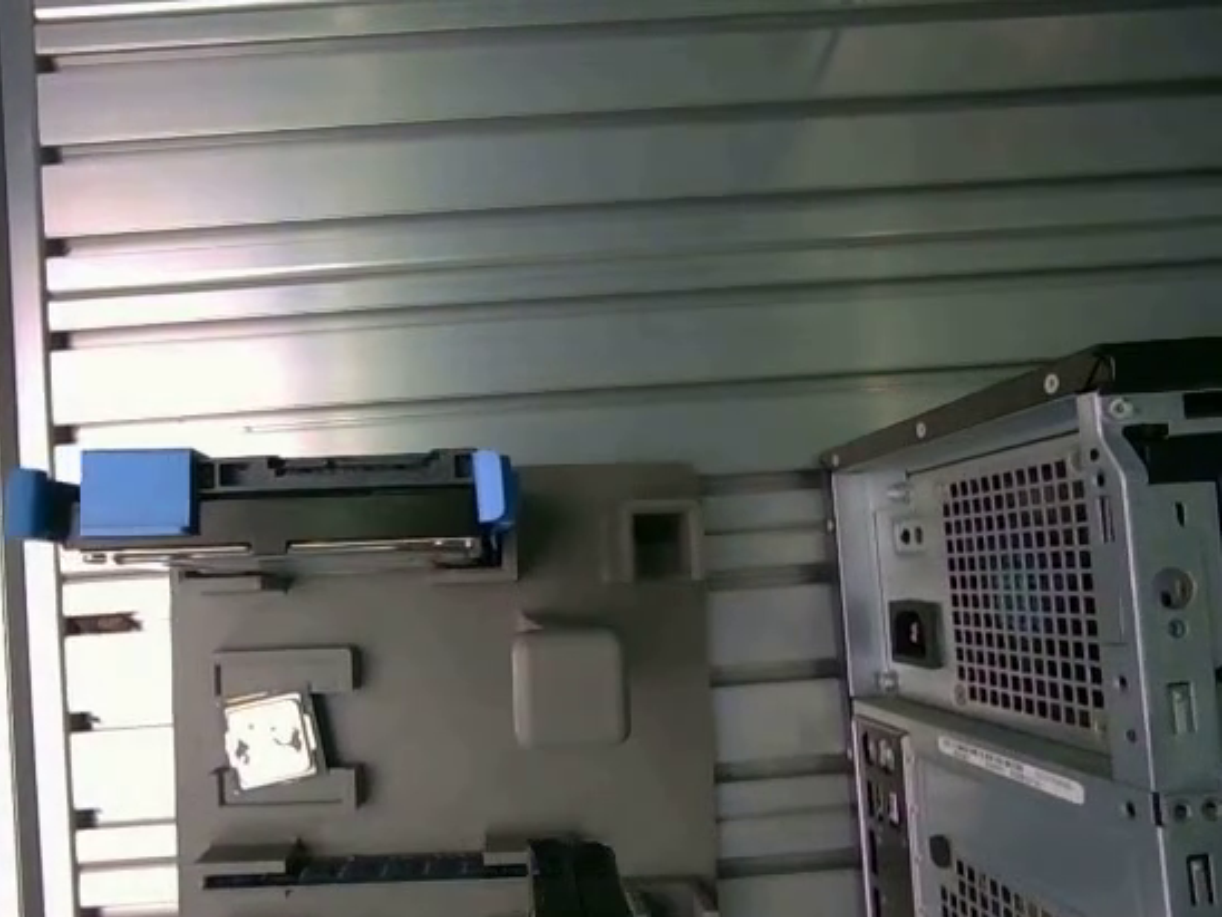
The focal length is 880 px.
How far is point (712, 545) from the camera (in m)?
0.368
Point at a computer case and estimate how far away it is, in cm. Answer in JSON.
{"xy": [1022, 672], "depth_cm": 26.2}
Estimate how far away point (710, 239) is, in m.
0.373
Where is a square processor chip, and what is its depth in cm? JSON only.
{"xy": [266, 744], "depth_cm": 34.2}
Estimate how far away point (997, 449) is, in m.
0.266
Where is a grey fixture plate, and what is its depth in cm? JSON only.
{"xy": [444, 761], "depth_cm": 35.6}
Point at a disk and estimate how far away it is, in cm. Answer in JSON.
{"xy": [275, 509], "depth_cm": 21.1}
